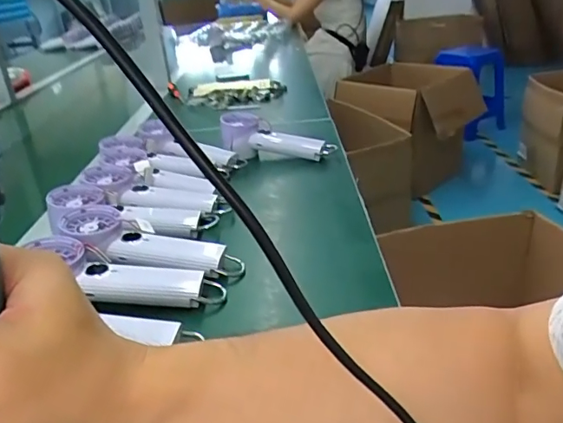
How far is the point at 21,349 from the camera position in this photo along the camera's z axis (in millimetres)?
199

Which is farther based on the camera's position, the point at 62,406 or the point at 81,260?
the point at 81,260

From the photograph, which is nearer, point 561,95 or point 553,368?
point 553,368

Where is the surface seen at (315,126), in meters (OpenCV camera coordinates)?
(0.069, -0.175, 1.019)

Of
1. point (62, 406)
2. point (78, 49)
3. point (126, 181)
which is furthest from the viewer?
point (78, 49)

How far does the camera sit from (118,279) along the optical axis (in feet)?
1.537

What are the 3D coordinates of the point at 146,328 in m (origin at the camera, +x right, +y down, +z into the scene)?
(-0.113, 0.098, 0.417)

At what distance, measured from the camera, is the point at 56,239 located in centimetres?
49.1

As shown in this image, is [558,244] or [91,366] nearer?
[91,366]

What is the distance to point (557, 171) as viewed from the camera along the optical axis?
7.829ft

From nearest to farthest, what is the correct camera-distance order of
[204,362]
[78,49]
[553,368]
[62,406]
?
[62,406], [204,362], [553,368], [78,49]

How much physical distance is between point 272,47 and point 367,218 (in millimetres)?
1618

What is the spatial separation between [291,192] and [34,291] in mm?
515

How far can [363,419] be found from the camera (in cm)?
26.0

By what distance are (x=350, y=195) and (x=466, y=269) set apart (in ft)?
2.986

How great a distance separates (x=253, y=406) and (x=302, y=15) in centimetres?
275.4

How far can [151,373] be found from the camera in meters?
0.231

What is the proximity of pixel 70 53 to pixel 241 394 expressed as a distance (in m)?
2.498

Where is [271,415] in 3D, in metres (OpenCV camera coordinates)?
(-0.005, 0.104, 0.253)

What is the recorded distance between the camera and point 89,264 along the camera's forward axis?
1.574 ft

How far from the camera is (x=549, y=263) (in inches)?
55.41

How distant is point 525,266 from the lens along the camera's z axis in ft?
4.649

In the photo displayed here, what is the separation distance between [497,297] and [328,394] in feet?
4.650
